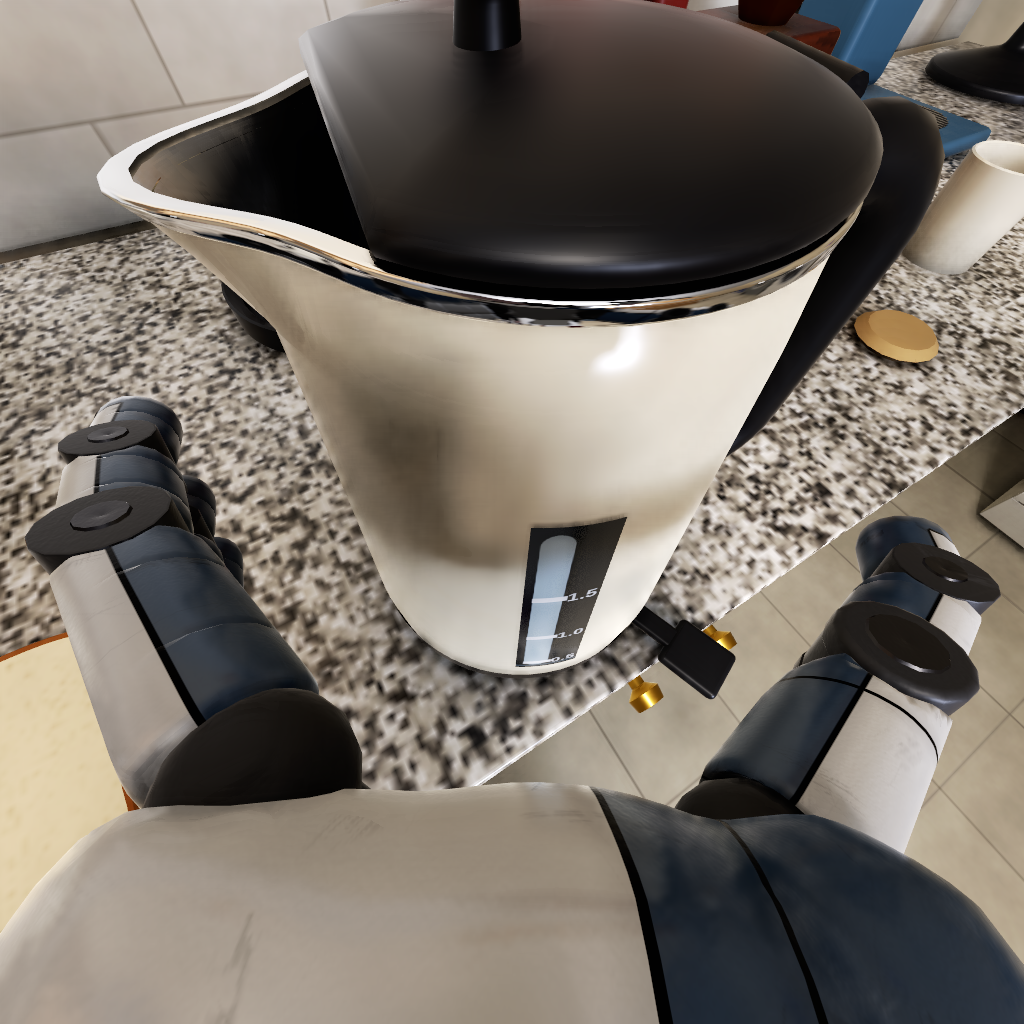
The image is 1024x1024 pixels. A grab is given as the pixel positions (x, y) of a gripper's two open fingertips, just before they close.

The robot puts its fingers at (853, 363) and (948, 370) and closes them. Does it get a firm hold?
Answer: No

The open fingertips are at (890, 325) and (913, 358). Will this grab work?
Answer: No

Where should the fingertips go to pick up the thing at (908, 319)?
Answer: [[841, 316], [944, 368]]

